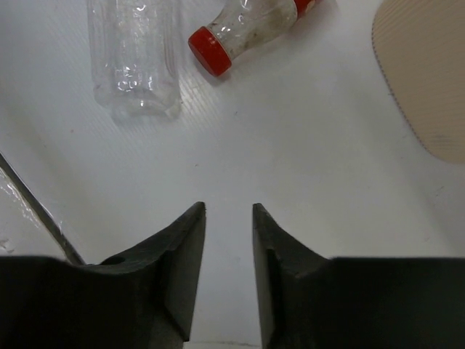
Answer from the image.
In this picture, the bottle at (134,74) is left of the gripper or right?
Easy: left.

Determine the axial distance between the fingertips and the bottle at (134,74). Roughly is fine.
6 inches along the approach axis.

